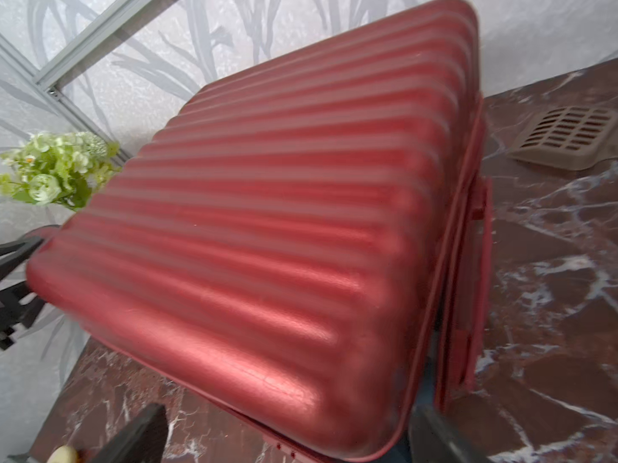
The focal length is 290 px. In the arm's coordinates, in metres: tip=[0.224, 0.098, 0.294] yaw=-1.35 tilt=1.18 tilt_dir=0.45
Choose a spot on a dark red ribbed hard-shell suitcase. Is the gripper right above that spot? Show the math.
Dark red ribbed hard-shell suitcase: pixel (263, 260)
Going straight down, the gripper lands at: (320, 428)
Gap right in the image ≈ -0.021 m
Gap up in the image ≈ 0.072 m
Image right, in the arm's axes = (cos(yaw), sin(yaw)) = (cos(-1.35), sin(-1.35)) = (0.219, -0.976)
Image up, in the arm's axes = (-sin(yaw), cos(yaw)) = (0.976, 0.219)
Move = gap right × image right + gap up × image up = -0.021 × (0.219, -0.976) + 0.072 × (0.976, 0.219) = (0.066, 0.036) m
Goal = tip + move = (0.224, 0.098) + (0.066, 0.036) = (0.290, 0.134) m
Length of the move = √(0.066² + 0.036²) = 0.075 m
Lined up (within 0.02 m)? 0.075 ≥ 0.02, so no
